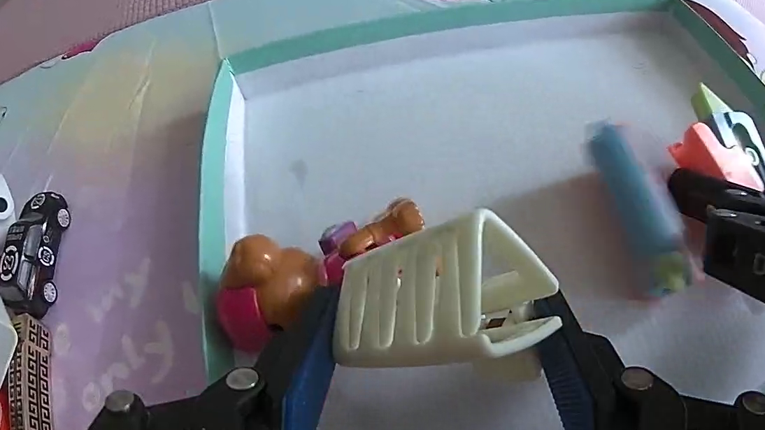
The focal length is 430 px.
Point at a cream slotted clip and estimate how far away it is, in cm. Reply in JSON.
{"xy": [429, 302], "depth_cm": 9.5}
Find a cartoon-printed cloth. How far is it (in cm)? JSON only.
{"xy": [108, 98], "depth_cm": 22.8}
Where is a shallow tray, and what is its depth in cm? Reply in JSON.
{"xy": [212, 154], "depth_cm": 16.7}
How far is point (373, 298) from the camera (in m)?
0.104
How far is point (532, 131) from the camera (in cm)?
20.5
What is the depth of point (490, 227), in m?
0.102
